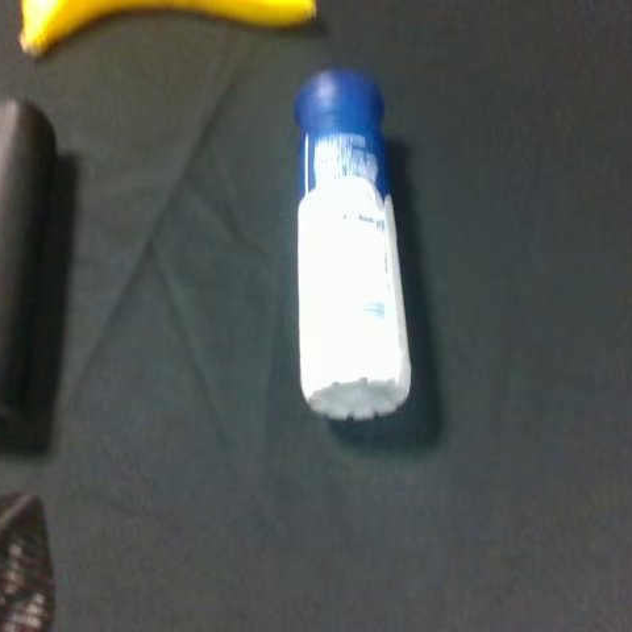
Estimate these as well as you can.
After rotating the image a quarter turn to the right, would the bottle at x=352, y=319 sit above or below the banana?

below

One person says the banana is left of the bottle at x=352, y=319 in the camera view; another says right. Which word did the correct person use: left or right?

left

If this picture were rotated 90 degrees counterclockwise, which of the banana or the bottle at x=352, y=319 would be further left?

the banana

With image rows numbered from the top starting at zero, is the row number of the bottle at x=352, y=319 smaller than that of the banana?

no

